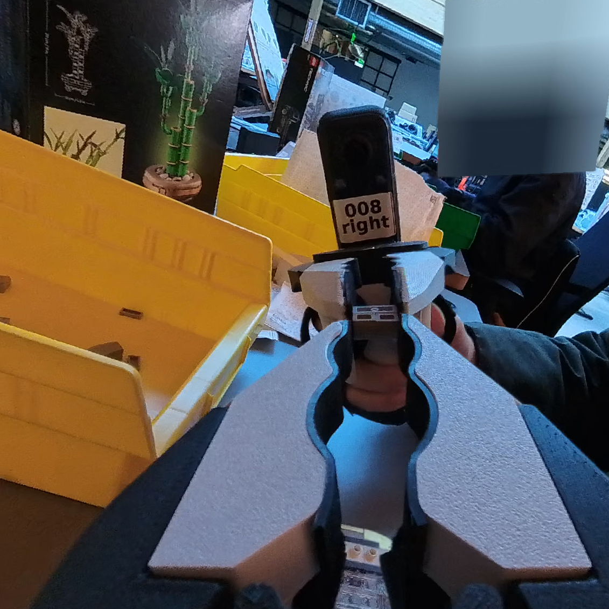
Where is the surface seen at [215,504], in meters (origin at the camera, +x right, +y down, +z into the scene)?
(-0.015, 0.034, 0.074)

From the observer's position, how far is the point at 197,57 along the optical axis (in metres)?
0.480

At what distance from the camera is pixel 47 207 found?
0.390 metres

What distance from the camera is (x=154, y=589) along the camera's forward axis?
2.42 inches

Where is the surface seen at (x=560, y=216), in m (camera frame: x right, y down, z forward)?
(0.646, -0.219, 1.028)

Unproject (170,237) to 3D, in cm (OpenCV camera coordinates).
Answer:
(-10.1, -4.9, 38.1)

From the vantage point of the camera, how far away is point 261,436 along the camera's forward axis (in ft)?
0.287

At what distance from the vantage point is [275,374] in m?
0.107

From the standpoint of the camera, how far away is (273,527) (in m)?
0.067

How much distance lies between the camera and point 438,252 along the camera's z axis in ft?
0.791

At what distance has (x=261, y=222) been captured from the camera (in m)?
0.595

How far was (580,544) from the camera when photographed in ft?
0.183
